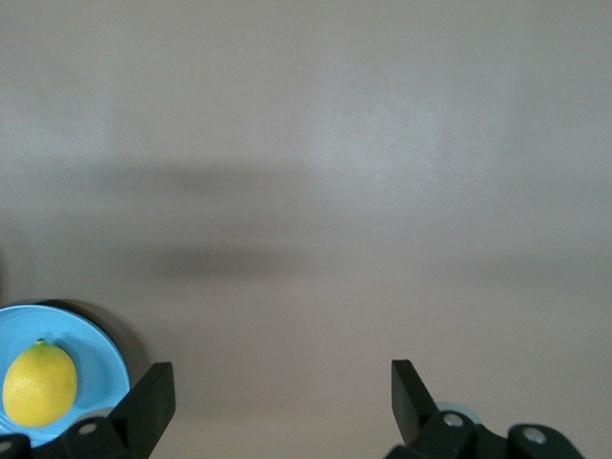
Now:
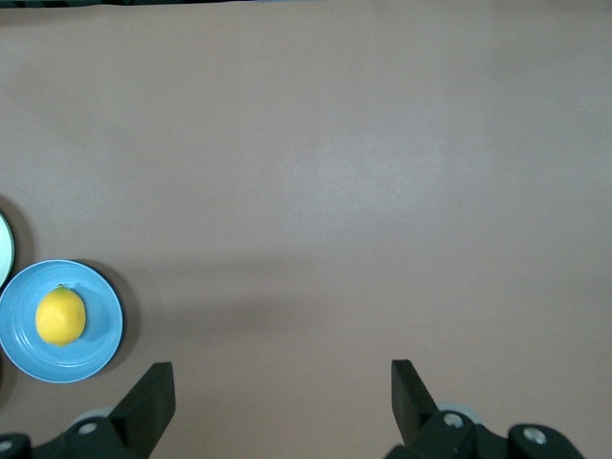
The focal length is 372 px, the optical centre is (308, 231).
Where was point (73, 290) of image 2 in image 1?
[58, 344]
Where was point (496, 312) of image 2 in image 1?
out of view
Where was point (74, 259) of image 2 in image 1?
[59, 297]
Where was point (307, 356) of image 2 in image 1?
[374, 437]
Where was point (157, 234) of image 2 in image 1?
[181, 272]
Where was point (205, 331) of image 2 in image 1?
[241, 401]
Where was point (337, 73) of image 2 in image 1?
[469, 53]
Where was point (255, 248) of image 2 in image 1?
[320, 300]
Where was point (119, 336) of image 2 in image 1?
hidden
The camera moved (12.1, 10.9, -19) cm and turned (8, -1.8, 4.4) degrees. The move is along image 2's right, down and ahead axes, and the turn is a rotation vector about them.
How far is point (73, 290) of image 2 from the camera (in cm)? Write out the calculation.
In image 1: (58, 344)
Lens distortion: small
Corrected for the turn = (58, 344) rotated by (-8, 1.8, -4.4) degrees = (73, 420)
Shift in y = 420 - 290 = 130 px
Pixels from centre = 420 - 231 = 189 px
Depth = (focal length * move down - pixels from centre * move ahead) / shift = (372 * 10.9 - 189 * (-19)) / 130 = (4054.8 - (-3591)) / 130 = 7645.8 / 130 = 58.8 cm
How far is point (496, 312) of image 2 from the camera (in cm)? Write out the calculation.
In image 1: out of view, so can't triangulate
Estimated depth ≈ 60.8 cm
